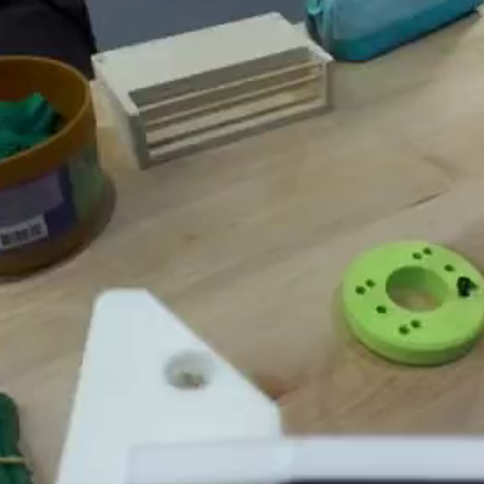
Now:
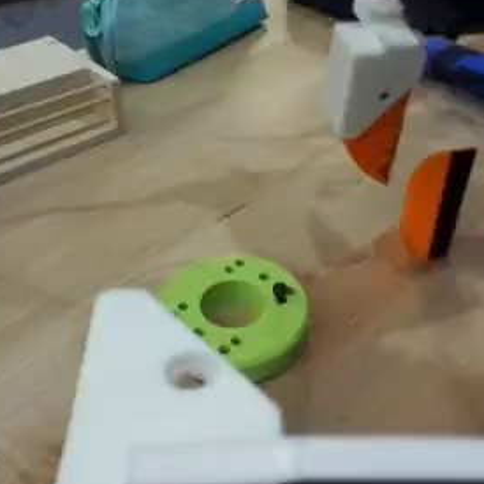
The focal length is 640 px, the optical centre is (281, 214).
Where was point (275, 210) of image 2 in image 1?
[467, 204]
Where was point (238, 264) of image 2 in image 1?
[426, 252]
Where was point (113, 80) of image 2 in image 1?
[328, 59]
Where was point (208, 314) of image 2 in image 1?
[392, 294]
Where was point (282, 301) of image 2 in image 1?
[465, 295]
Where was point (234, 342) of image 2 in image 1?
[414, 325]
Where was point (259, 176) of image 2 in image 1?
[455, 168]
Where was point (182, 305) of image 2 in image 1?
[369, 282]
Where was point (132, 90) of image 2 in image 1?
[344, 69]
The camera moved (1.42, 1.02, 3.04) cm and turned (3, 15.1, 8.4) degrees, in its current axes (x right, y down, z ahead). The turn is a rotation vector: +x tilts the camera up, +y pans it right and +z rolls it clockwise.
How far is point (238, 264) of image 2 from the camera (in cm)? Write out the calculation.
Match in image 1: (426, 252)
Lens distortion: small
Without the rotation = (426, 252) rotated by (-3, -15.1, -8.4) degrees = (262, 276)
Shift in x = 262 - 238 = 24 px
Pixels from centre = 262 - 281 = -19 px
Depth = (focal length * move right - pixels from centre * move ahead) / shift = (640 * 1.42 - (-19) * 3.04) / 24 = (908.8 - (-57.76)) / 24 = 966.56 / 24 = 40.3 cm
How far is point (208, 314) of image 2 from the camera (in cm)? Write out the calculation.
Match in image 1: (392, 294)
Lens distortion: small
Without the rotation = (392, 294) rotated by (-3, -15.1, -8.4) degrees = (236, 322)
Shift in x = 236 - 208 = 28 px
Pixels from centre = 236 - 281 = -45 px
Depth = (focal length * move right - pixels from centre * move ahead) / shift = (640 * 1.42 - (-45) * 3.04) / 28 = (908.8 - (-136.8)) / 28 = 1045.6 / 28 = 37.3 cm
